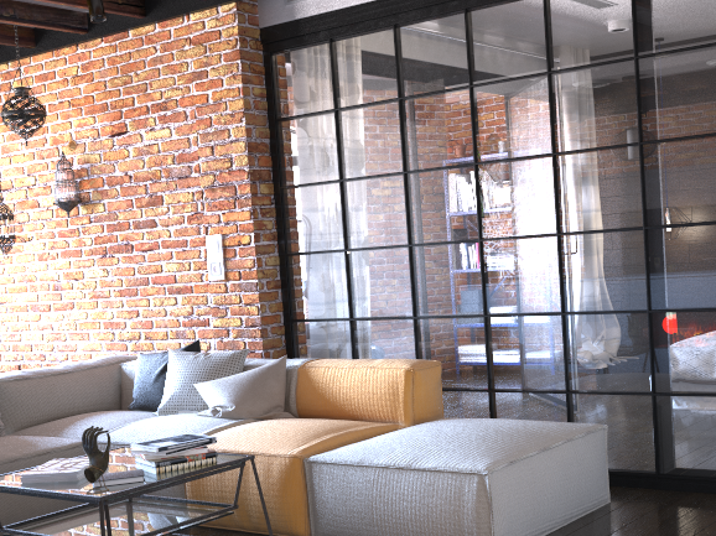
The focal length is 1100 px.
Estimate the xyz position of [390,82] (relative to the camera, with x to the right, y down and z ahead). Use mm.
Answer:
(171, -953, 5728)

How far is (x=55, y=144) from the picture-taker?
7.09 m

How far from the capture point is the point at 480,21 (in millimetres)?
5386

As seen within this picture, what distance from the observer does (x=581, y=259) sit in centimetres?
511

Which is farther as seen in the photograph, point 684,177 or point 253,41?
point 253,41

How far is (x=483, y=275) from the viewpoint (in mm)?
5433

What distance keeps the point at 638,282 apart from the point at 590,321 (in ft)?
0.99

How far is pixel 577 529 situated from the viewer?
4335 mm

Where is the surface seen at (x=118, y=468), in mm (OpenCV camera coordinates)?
(-918, 770, 4191)

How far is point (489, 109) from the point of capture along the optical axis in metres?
5.37

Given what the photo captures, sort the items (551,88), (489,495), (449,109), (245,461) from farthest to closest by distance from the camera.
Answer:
(449,109)
(551,88)
(245,461)
(489,495)

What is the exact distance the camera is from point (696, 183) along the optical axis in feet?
15.6

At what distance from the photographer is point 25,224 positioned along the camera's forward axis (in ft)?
24.1

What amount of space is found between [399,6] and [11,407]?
113 inches

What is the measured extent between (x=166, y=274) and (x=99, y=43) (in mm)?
1472

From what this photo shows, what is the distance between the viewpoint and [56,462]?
4.25 meters

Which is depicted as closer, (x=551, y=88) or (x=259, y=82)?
(x=551, y=88)

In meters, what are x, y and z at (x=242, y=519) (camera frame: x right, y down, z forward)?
(-0.50, 1.08, 4.65)

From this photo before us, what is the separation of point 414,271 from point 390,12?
1.32 metres

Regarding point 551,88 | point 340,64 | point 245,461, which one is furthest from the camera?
point 340,64

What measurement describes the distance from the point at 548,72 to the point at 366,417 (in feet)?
6.01

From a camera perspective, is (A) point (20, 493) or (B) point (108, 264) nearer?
(A) point (20, 493)

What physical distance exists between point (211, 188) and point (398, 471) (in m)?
2.61
